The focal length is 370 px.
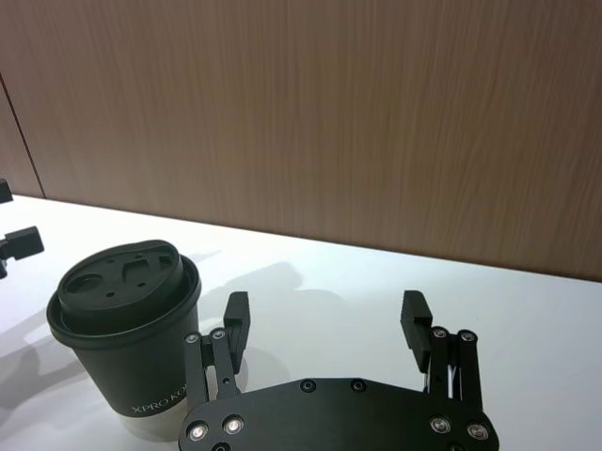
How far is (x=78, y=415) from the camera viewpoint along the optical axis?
26.6cm

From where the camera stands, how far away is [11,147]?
1.865ft

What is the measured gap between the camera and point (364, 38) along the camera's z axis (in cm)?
34.1

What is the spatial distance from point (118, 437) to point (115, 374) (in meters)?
0.07

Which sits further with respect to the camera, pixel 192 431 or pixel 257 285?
pixel 257 285

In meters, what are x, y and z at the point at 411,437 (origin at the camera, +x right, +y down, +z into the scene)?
(0.030, 0.058, 0.100)

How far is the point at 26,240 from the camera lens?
0.25m

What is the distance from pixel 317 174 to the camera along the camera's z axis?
42.8 centimetres

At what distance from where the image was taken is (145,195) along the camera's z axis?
1.745 ft

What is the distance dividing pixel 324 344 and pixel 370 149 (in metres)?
0.20

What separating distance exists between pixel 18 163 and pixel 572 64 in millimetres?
732

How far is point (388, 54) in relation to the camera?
0.34 metres

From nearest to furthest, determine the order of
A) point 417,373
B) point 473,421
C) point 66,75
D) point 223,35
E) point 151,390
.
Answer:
point 473,421 < point 151,390 < point 417,373 < point 223,35 < point 66,75

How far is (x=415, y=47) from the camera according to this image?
332 mm

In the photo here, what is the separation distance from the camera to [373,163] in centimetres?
40.0

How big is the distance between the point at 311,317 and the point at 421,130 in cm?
21.3

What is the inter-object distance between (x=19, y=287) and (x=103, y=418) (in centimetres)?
22.2

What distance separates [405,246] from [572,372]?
19.7 cm

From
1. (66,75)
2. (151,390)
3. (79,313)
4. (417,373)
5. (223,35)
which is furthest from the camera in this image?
(66,75)

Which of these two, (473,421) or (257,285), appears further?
(257,285)

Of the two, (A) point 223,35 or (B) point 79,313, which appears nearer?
(B) point 79,313

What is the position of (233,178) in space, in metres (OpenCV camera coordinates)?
(-0.088, -0.059, 0.469)

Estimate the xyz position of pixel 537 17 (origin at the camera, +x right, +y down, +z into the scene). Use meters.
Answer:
(0.188, -0.167, 0.293)
